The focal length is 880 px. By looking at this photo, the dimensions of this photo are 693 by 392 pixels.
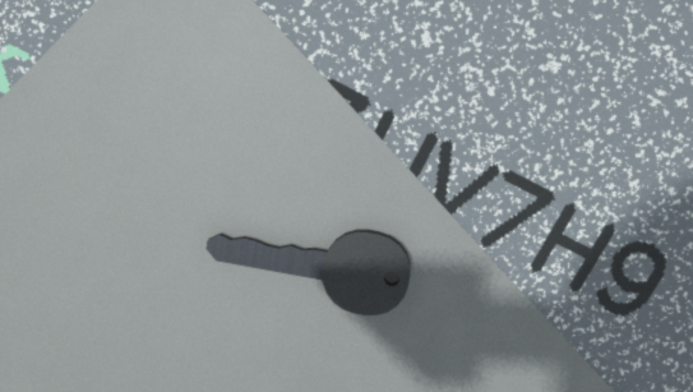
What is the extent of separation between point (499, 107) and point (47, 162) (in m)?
0.118

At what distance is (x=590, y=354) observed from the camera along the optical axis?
0.771ft

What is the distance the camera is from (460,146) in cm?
22.4

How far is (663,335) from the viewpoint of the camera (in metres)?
0.231

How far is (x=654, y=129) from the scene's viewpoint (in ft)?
0.714

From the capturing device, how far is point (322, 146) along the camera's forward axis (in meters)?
0.228

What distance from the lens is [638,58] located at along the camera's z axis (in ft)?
0.701

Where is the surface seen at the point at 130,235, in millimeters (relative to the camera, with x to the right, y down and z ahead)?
(-57, 11, 240)

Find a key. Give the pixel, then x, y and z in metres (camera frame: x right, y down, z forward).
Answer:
(337, 266), at (-0.002, 0.018, 0.233)

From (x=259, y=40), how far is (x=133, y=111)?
38 mm

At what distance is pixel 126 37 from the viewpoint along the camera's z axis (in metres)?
0.226

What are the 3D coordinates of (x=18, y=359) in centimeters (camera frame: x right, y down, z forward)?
(-9.1, 4.5, 25.3)

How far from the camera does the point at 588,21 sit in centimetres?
21.3
